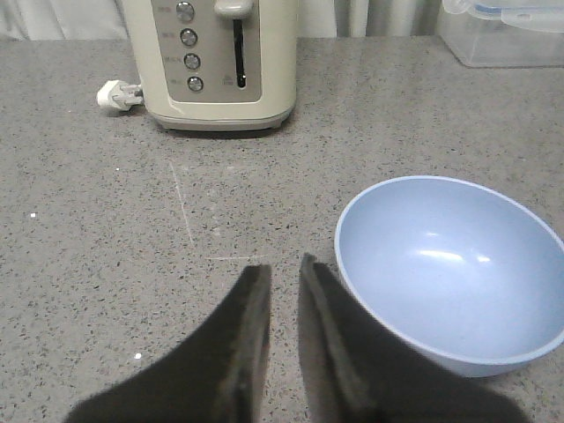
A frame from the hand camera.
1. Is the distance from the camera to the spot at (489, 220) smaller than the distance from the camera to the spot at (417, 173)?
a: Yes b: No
a: Yes
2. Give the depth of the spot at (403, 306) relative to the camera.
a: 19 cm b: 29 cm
b: 29 cm
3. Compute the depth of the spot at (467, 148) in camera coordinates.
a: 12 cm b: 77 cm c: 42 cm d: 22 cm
c: 42 cm
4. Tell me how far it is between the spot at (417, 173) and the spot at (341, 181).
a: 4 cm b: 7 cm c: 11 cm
b: 7 cm
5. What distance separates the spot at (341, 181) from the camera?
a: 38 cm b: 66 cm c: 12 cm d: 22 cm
a: 38 cm
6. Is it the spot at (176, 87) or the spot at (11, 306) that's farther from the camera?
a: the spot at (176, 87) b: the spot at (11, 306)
a: the spot at (176, 87)
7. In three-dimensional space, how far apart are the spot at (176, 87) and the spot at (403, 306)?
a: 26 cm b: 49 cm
a: 26 cm
